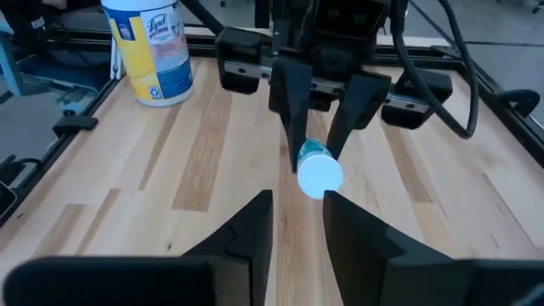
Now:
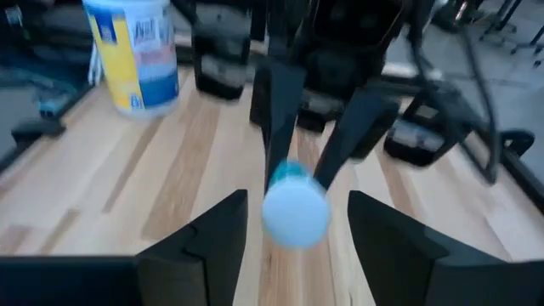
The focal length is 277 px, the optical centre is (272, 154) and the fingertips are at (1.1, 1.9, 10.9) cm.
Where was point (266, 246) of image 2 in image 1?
[282, 206]
